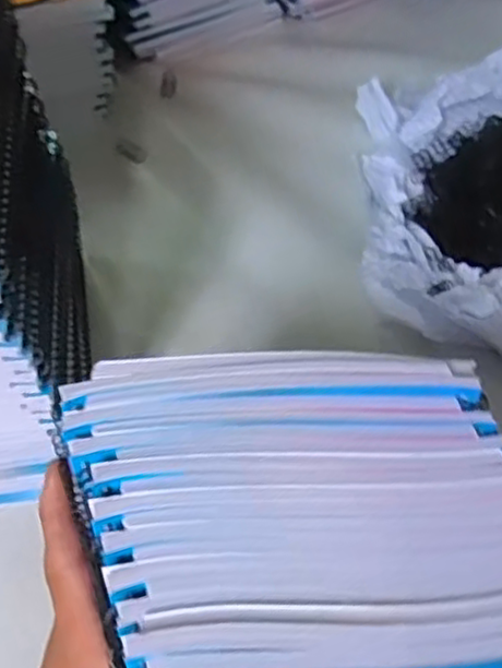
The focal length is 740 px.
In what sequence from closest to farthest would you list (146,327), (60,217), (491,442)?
1. (491,442)
2. (60,217)
3. (146,327)

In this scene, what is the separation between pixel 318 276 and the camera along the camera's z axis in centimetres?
56.2

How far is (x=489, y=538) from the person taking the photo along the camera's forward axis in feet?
0.79

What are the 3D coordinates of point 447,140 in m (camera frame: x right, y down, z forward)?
(0.154, -0.150, 0.589)

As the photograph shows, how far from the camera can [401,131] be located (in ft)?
1.97

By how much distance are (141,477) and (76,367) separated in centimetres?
20.9

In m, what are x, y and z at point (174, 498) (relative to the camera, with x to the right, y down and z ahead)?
(-0.026, 0.056, 0.248)

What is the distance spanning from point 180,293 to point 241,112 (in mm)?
235

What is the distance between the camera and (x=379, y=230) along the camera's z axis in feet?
1.81

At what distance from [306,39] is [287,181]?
9.75 inches

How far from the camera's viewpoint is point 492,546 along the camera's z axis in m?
0.24

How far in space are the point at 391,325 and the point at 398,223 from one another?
0.250 feet

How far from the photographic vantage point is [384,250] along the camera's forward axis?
542mm

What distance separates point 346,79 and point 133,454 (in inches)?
22.65

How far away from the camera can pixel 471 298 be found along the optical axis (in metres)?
0.47

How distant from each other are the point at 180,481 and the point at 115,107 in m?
0.51

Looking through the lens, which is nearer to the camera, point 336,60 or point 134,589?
point 134,589

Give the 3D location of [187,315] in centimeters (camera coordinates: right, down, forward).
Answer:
(-4.6, -1.2, 54.1)

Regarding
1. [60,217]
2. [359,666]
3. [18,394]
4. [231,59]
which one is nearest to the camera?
[359,666]

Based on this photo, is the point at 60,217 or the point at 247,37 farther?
the point at 247,37

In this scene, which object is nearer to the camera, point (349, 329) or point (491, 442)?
point (491, 442)

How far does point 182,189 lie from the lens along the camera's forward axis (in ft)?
2.05

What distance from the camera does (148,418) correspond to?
266mm
